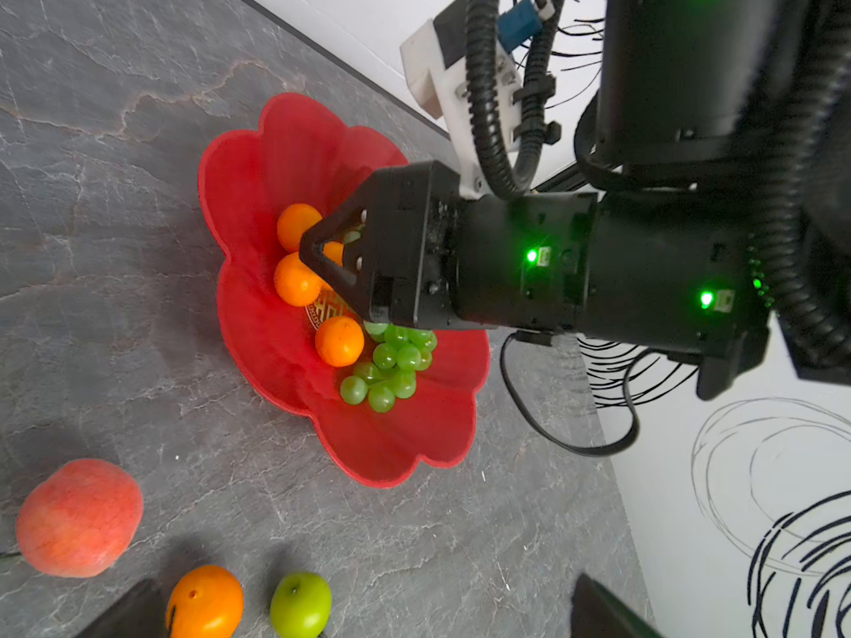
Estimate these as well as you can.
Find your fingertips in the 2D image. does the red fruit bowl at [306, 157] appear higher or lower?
Higher.

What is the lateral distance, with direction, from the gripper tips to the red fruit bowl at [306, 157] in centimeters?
Left by 4.2 centimetres.

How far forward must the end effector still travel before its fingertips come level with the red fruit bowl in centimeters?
Approximately 27.8 centimetres.

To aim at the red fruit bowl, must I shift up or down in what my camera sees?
Up.

